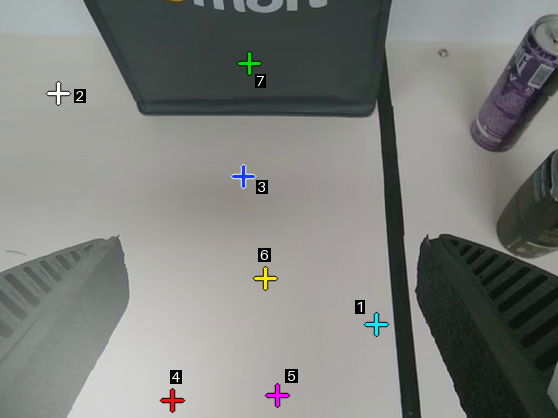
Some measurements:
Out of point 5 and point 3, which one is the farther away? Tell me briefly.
Checking point 5 against point 3, the farther from the camera turns out to be point 3.
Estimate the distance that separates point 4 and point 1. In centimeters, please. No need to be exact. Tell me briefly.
The vector from point 4 to point 1 has a length of 21 centimeters.
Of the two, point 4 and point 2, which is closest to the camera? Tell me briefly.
For point 4 versus point 2, closer to the camera is point 4.
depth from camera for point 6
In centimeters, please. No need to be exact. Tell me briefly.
Looking through the camera, point 6 is about 44 centimeters away.
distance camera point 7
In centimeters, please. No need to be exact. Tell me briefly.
In camera coordinates, point 7 has a depth of 45 centimeters.
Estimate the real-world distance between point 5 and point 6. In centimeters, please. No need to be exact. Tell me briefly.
Measured in 3D, the distance from point 5 to point 6 is 11 centimeters.
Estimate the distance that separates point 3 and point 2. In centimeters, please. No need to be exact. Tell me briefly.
Point 3 and point 2 sit about 27 centimeters from each other.
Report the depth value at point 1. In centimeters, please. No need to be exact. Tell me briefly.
In camera coordinates, point 1 has a depth of 42 centimeters.
